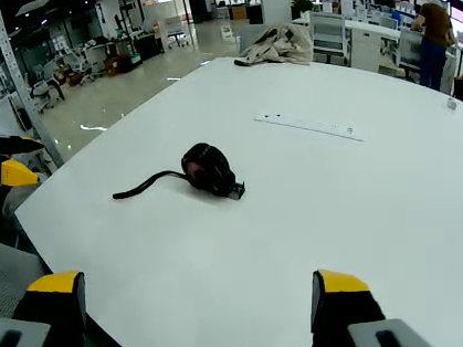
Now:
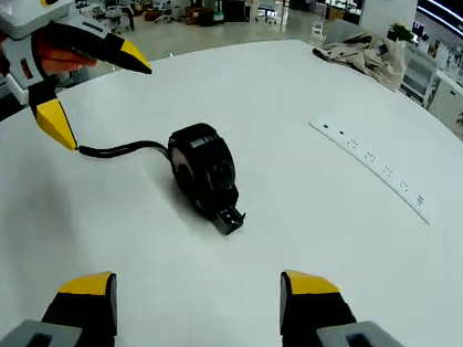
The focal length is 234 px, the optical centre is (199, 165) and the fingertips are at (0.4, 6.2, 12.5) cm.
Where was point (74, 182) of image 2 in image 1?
[125, 218]
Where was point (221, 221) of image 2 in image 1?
[233, 193]
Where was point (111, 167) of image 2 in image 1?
[145, 198]
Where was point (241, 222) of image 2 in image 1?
[244, 188]
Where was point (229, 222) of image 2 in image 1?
[238, 191]
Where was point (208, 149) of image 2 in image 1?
[209, 155]
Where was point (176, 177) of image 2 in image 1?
[192, 183]
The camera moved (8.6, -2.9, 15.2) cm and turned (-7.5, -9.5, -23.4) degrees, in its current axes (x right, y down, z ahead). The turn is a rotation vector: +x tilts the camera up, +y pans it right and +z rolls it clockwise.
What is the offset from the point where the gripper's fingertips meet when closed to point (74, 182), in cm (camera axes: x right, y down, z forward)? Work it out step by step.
Same point in image 1: (125, 218)
Lens distortion: too large to triangulate
Depth by eye ≈ 29.4 cm
Right of the camera ≈ -17.6 cm
Down from the camera ≈ 2.5 cm
Offset = (right, down, depth) - fingertips = (-17.6, 2.5, 29.4) - (0.4, 6.2, 12.5) = (-18.0, -3.7, 16.9) cm
Between the fingers? no
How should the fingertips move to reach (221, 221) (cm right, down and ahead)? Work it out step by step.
Same point in image 1: (233, 193)
Lens distortion: small
With the camera's turn undone = (233, 193) rotated by (7.5, 9.5, 23.4) degrees = (264, 183)
Shift in x = 264 - 221 = 43 px
Pixels from centre = 264 - 199 = 65 px
Depth = (focal length · move right - pixels from centre · move ahead) / shift = (234 · 8.6 - 65 · 15.2) / 43 = (2012.4 - 988) / 43 = 1024.4 / 43 = 23.8 cm
Right of the camera ≈ 2.2 cm
Down from the camera ≈ 5.9 cm
Offset = (right, down, depth) - fingertips = (2.2, 5.9, 23.8) - (0.4, 6.2, 12.5) = (1.8, -0.3, 11.3) cm
Between the fingers? no
